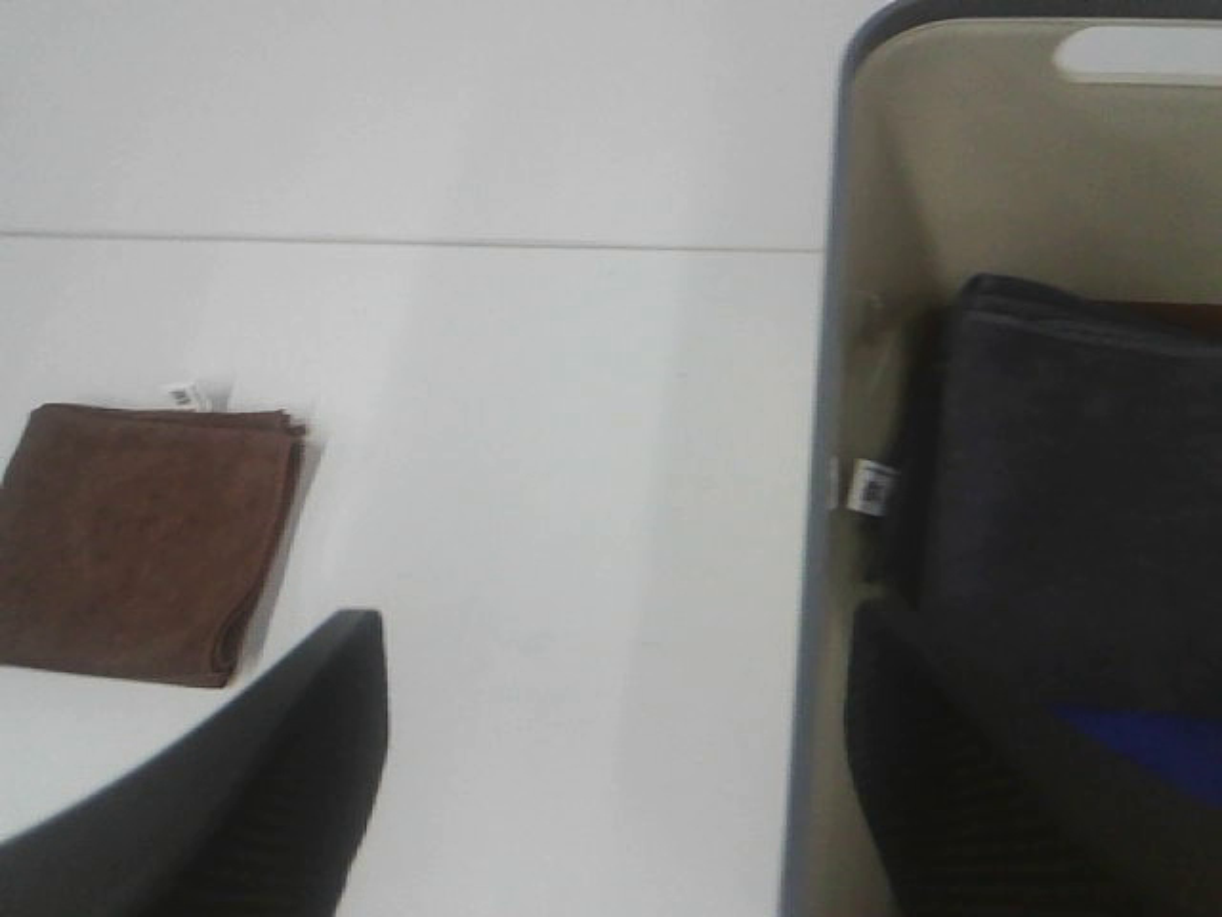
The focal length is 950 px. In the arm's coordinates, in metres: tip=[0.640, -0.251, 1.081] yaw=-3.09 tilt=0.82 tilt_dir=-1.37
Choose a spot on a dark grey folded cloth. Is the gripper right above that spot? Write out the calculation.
Dark grey folded cloth: at (1070, 480)
Going straight down, the gripper lands at: (718, 826)
Offset right in the picture ≈ 0.164 m
Offset up in the picture ≈ 0.139 m
Picture right, in the arm's axes = (cos(yaw), sin(yaw)) = (cos(-3.09), sin(-3.09)) = (-0.999, -0.052)
Picture up, in the arm's axes = (-sin(yaw), cos(yaw)) = (0.052, -0.999)
Move = offset right × picture right + offset up × picture up = 0.164 × (-0.999, -0.052) + 0.139 × (0.052, -0.999) = (-0.157, -0.147) m
Goal = tip + move = (0.640, -0.251) + (-0.157, -0.147) = (0.483, -0.398) m
Length of the move = √((-0.157)² + (-0.147)²) = 0.215 m
Lined up (within 0.02 m)? 0.215 ≥ 0.02, so no
